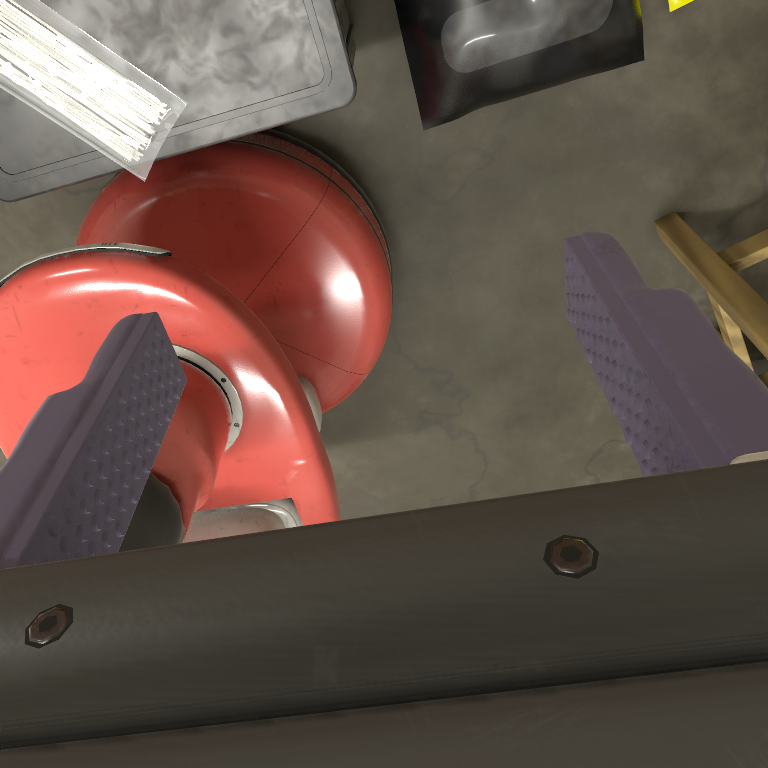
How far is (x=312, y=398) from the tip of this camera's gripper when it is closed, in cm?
86.9

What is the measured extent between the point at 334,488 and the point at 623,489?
2.504 feet

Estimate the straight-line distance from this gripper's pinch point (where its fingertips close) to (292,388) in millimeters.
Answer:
562

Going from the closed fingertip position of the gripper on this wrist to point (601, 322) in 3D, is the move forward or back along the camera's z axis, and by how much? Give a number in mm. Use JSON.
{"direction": "back", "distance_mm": 33}

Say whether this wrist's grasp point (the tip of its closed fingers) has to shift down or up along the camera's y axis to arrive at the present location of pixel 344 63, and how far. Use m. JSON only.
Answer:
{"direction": "up", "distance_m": 0.300}

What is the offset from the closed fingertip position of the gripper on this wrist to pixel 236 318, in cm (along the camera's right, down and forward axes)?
(-14.2, -4.9, 50.0)

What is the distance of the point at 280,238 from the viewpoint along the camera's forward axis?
89.1 cm

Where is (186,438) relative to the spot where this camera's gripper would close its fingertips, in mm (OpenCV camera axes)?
(-177, 67, 451)

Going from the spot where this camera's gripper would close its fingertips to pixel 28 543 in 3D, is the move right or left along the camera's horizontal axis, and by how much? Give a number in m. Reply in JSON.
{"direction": "left", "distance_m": 0.046}

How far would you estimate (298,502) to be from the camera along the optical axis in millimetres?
784

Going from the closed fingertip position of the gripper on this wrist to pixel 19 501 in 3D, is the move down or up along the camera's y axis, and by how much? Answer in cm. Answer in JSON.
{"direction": "down", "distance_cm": 3.5}

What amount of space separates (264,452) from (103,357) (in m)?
0.613

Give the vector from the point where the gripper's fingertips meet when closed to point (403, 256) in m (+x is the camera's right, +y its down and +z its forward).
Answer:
(0.037, -0.196, 0.940)

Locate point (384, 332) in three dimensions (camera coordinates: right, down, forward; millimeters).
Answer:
(1, -79, 1006)

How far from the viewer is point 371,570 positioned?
0.203 ft

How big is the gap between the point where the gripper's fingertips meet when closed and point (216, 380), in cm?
55.0

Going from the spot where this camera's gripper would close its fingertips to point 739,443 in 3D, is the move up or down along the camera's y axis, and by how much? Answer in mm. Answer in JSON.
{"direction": "down", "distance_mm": 24}

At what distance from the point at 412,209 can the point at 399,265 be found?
0.325ft

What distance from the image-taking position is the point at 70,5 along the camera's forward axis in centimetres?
61.5

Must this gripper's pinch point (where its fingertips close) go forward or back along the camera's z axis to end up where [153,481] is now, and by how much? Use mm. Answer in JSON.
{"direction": "forward", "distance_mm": 399}
